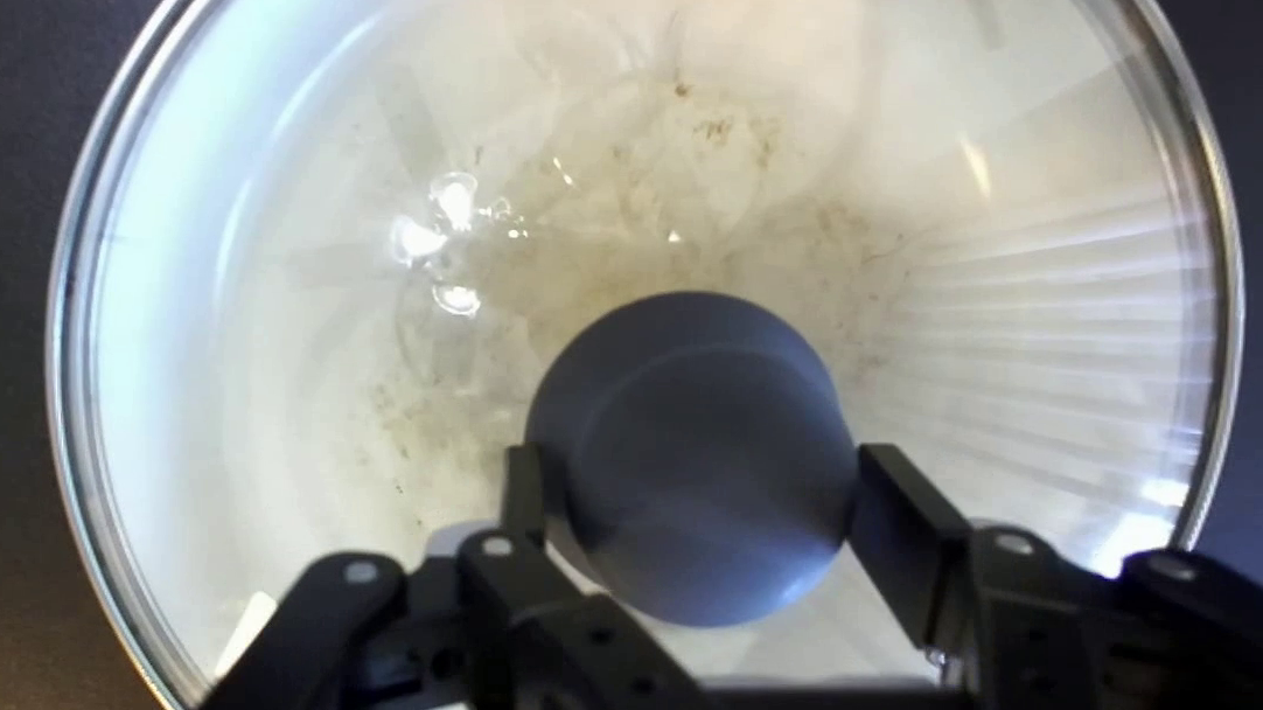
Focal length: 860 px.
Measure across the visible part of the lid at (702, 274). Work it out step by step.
Actual span ≈ 25.7 cm
Edge pixels: (51, 376), (1225, 193)
Span in the image = √((1225 - 51)² + (376 - 193)²) = 1188 px
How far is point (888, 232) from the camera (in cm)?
25.9
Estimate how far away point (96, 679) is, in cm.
28.2
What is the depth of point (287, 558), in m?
0.272
